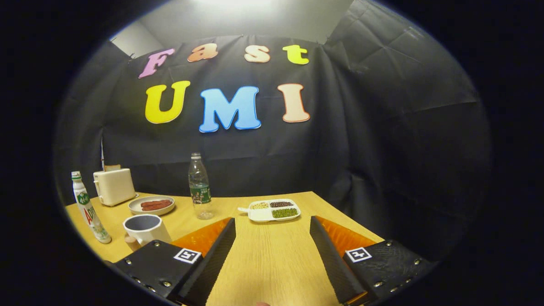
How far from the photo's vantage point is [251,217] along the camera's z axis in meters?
0.38

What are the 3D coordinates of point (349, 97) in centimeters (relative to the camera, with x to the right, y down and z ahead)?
(46.7, -39.6, 77.6)

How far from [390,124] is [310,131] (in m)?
0.46

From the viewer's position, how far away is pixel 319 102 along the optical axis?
873 mm

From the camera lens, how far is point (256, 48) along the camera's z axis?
2.745ft

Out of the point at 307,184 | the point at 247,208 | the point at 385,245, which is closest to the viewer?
the point at 385,245

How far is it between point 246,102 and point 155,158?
2.167 feet

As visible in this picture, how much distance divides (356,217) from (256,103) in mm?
976

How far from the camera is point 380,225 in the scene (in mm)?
549

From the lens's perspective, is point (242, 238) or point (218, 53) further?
point (218, 53)

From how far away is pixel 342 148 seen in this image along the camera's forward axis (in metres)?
0.83

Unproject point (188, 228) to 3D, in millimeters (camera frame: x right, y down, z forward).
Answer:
(-224, 225, 304)

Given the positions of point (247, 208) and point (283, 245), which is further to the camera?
point (247, 208)

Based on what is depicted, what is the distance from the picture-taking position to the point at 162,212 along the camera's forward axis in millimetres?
357

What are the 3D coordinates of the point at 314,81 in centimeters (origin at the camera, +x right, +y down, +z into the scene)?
(27.6, -53.9, 85.8)

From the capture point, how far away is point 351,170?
32.07 inches

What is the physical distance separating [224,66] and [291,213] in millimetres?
1012

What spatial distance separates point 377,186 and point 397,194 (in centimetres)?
14.0

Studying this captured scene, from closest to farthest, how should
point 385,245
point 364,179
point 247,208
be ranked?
point 385,245, point 247,208, point 364,179

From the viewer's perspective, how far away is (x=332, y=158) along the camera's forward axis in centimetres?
85.4

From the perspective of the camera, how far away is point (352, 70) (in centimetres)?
70.2

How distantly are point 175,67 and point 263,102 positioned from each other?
736mm
